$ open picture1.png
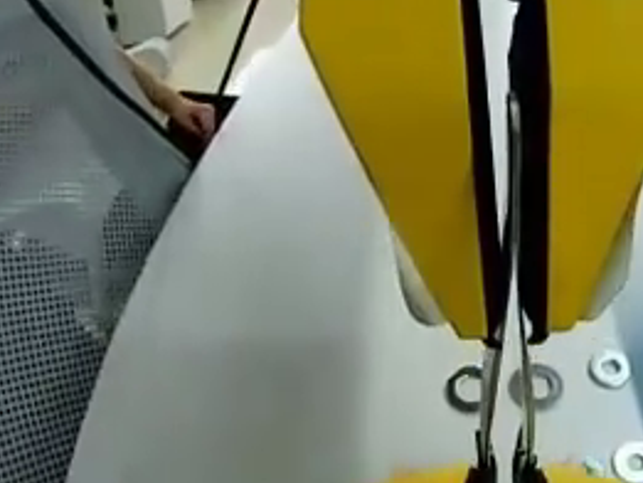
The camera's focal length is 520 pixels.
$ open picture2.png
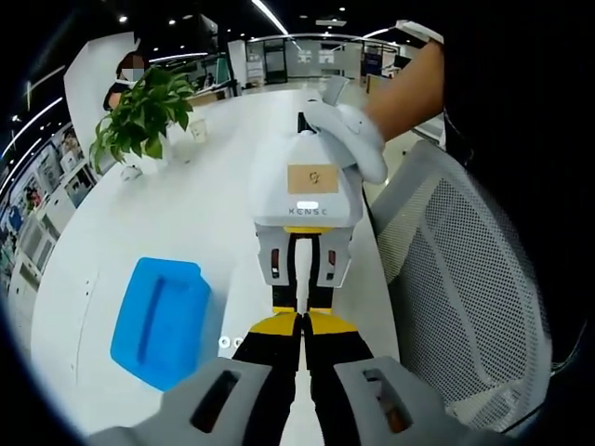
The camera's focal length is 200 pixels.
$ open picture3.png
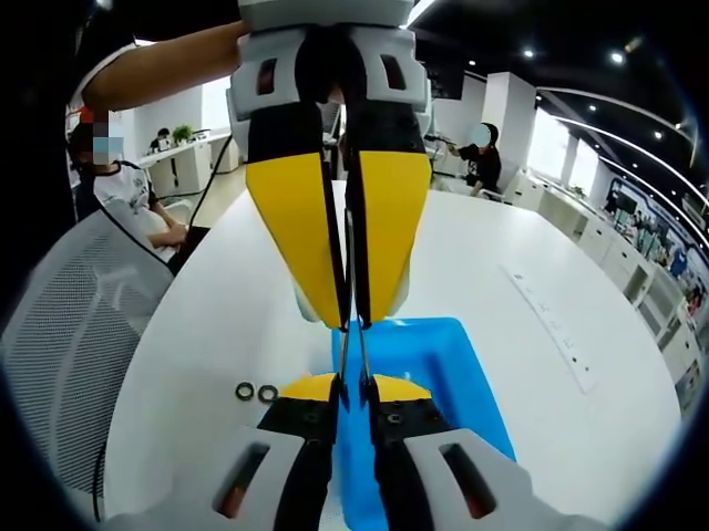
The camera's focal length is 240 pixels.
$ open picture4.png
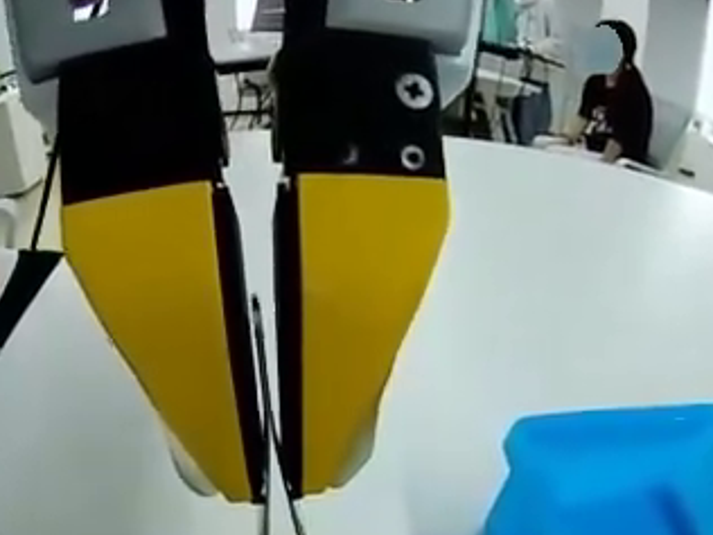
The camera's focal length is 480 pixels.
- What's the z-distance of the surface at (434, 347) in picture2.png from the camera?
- about 16.8 centimetres
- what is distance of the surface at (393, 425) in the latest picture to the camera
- about 20.3 centimetres
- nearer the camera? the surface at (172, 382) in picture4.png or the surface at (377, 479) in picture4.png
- the surface at (172, 382) in picture4.png
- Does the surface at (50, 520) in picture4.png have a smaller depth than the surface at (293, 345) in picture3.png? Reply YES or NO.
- YES
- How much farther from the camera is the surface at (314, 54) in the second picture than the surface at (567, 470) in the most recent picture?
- 411.6 centimetres
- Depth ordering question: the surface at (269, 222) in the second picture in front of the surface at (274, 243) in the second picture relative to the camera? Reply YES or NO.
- YES
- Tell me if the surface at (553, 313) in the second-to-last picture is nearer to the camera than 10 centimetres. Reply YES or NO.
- NO
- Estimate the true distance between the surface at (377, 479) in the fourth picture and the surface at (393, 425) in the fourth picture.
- about 3.1 centimetres
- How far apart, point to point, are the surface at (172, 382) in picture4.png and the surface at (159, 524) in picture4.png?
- about 12.6 centimetres
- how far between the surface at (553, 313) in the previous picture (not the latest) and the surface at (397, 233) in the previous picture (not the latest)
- about 41.4 centimetres
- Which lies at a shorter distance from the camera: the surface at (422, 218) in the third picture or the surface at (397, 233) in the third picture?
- the surface at (397, 233) in the third picture
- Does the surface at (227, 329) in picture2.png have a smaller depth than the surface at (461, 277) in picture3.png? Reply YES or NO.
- YES
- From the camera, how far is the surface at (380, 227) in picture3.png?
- about 6.1 centimetres
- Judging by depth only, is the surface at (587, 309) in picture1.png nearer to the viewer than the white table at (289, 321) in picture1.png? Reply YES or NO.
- YES
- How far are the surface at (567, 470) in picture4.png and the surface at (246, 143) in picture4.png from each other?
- about 57.0 centimetres
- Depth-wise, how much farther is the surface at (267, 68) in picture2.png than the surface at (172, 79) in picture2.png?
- about 427.9 centimetres
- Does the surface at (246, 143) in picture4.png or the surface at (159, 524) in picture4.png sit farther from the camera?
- the surface at (246, 143) in picture4.png
